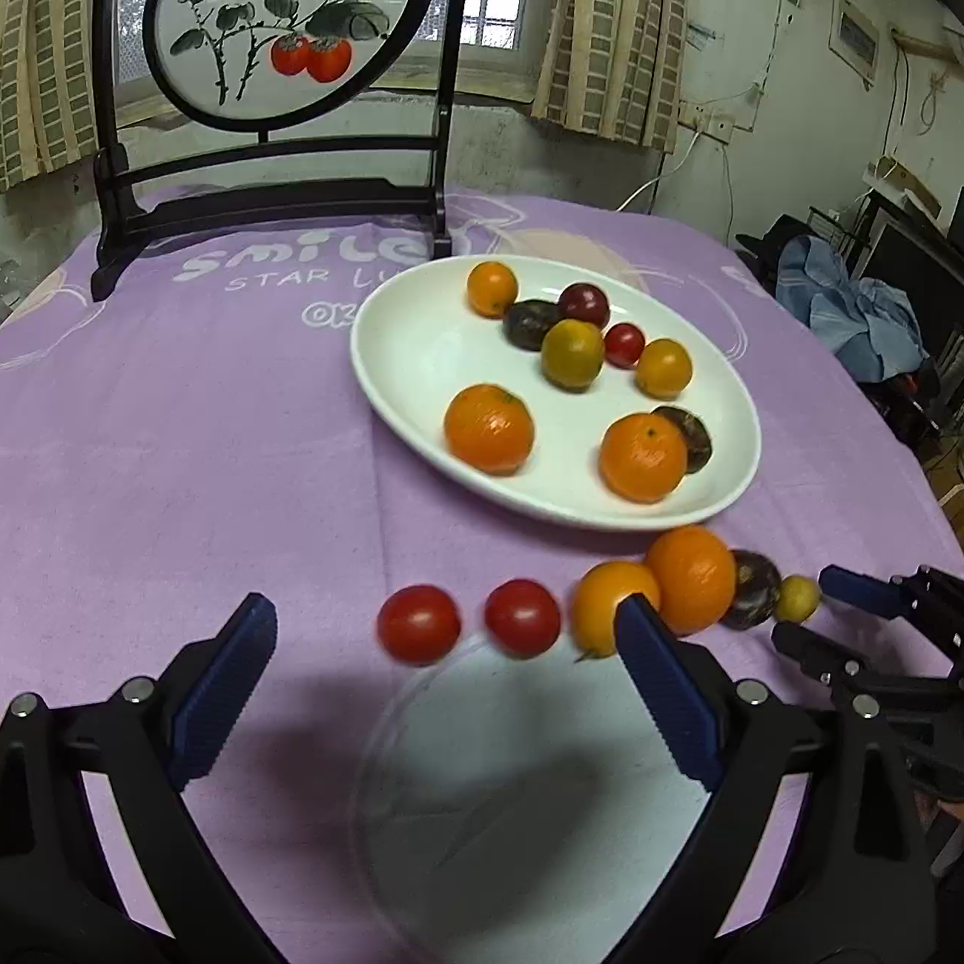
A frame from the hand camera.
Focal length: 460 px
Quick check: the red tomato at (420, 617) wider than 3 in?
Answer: No
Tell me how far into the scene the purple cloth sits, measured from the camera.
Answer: ~8.2 in
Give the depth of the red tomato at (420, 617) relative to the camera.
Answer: ~6.0 in
